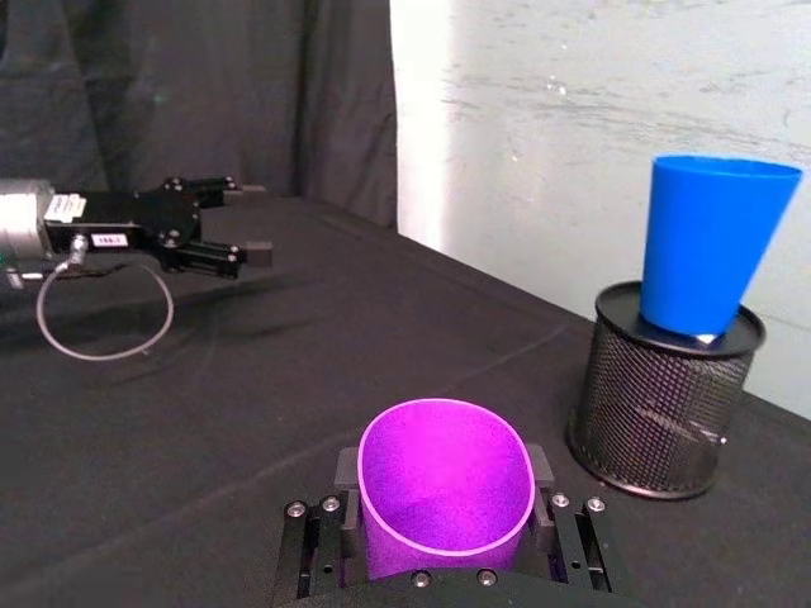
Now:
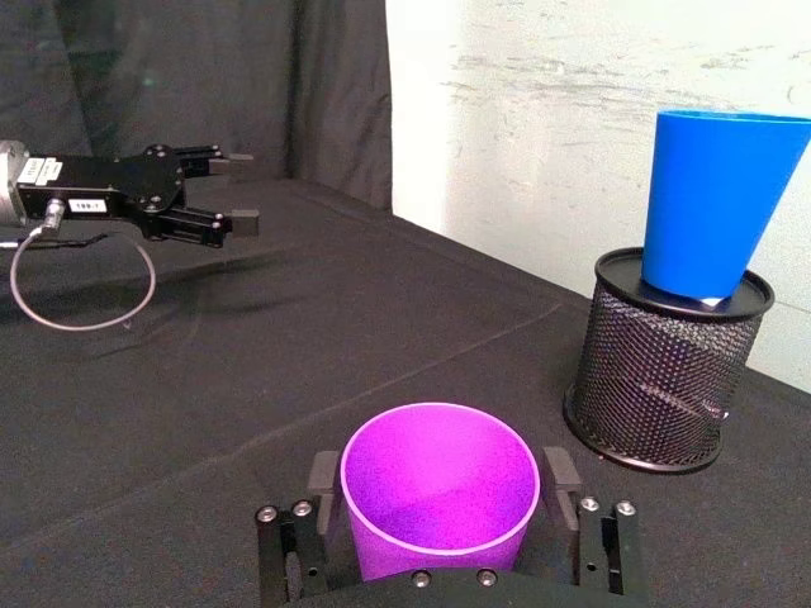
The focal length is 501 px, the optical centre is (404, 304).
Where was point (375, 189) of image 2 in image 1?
[381, 207]
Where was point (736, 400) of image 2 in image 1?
[734, 426]
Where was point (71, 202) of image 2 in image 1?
[94, 236]
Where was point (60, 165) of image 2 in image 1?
[83, 201]
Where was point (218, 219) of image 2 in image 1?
[234, 252]
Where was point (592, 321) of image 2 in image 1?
[593, 352]
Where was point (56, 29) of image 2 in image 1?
[73, 59]
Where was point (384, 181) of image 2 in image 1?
[390, 198]
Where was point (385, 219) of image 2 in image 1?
[391, 240]
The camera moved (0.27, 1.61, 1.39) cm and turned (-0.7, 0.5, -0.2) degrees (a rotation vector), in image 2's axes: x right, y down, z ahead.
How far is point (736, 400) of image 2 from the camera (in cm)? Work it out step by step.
Match in image 1: (734, 426)
Lens distortion: small
With the camera's turn undone = (734, 426) rotated by (0.7, -0.5, 0.2) degrees = (726, 420)
Parallax in y = 420 - 400 = 20 px
Pixels from centre = 420 - 304 = 116 px
Depth = (focal length · move down - pixels from centre · move ahead) / parallax = (501 · 1.61 - 116 · 1.39) / 20 = (806.61 - 161.24) / 20 = 645.37 / 20 = 32.3 cm
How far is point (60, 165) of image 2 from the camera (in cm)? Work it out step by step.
Match in image 1: (83, 201)
Lens distortion: small
With the camera's turn undone = (83, 201) rotated by (0.7, -0.5, 0.2) degrees = (76, 193)
Parallax in y = 193 - 165 = 28 px
Pixels from centre = 193 - 304 = -111 px
Depth = (focal length · move down - pixels from centre · move ahead) / parallax = (501 · 1.61 - (-111) · 1.39) / 28 = (806.61 - (-154.29)) / 28 = 960.9 / 28 = 34.3 cm
